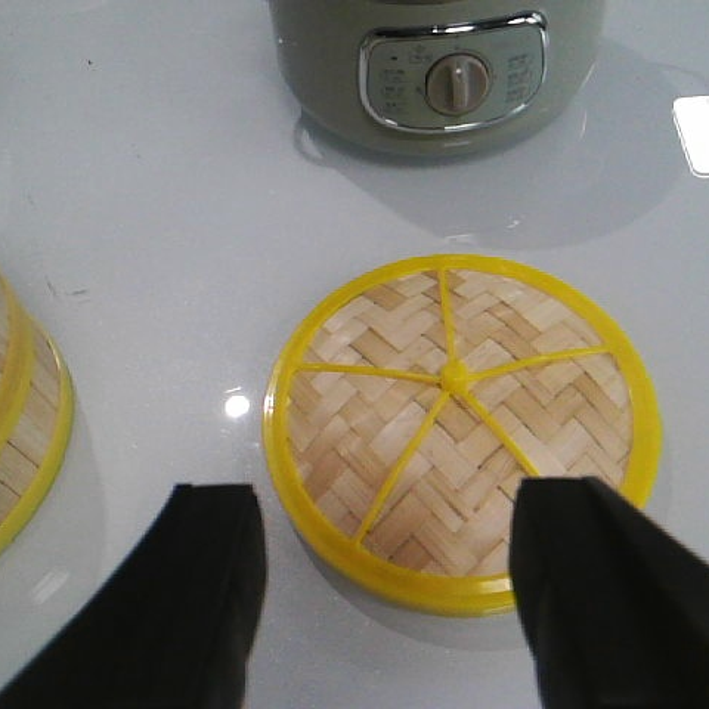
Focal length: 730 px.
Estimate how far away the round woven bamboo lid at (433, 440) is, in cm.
42.6
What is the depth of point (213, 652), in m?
0.076
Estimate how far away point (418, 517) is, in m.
0.369
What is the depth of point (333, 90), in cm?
50.3
